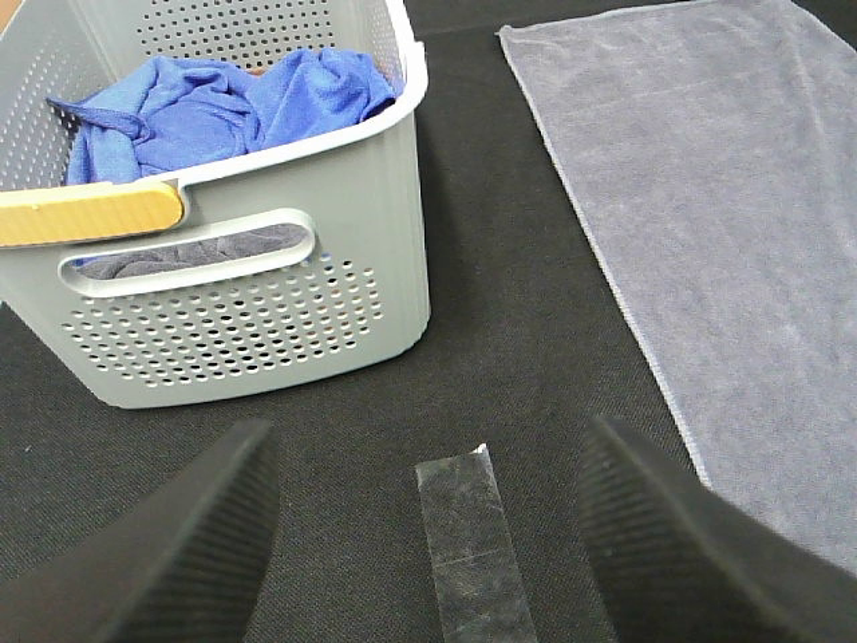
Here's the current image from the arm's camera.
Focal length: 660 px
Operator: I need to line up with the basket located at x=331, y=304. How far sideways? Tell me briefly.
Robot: From here, 4.9 cm to the left.
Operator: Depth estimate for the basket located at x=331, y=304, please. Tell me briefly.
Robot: The basket located at x=331, y=304 sits about 36.9 cm away.
